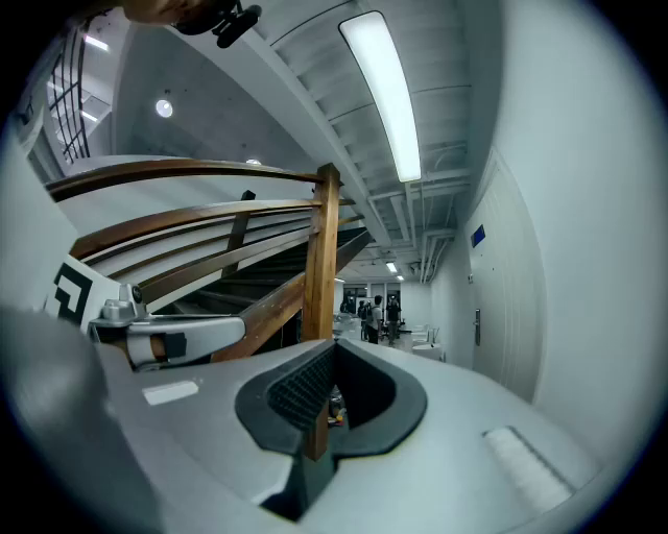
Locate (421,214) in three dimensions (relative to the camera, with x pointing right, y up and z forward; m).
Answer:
(1.260, 0.727, 2.159)

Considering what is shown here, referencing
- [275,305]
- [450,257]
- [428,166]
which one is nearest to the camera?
[275,305]

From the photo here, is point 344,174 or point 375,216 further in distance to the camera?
point 375,216

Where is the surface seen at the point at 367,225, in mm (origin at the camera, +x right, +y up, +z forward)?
(442, 535, 2235)

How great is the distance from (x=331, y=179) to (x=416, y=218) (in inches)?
68.34

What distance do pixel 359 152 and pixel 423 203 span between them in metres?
0.86

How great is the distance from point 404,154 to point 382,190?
846 mm

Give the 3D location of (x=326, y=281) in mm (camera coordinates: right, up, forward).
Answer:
(-71, -117, 980)

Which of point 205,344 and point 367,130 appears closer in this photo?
point 205,344

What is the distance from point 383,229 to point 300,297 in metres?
1.80

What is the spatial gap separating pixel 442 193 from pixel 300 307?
5.489ft

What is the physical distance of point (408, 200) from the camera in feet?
4.92

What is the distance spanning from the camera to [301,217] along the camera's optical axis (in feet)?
9.54

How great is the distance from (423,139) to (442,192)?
1.846 feet

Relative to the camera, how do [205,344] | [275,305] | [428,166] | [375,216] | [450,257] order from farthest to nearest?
[450,257], [375,216], [428,166], [275,305], [205,344]

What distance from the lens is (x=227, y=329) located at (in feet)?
0.39

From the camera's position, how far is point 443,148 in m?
1.03

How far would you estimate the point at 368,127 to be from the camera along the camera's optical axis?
3.379 ft

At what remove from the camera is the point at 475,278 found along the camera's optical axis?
1179mm

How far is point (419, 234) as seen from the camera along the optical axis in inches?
106.80

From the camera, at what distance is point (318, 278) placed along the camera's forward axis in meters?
0.97

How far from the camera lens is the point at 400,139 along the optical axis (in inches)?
32.35

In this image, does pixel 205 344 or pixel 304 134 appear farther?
pixel 304 134
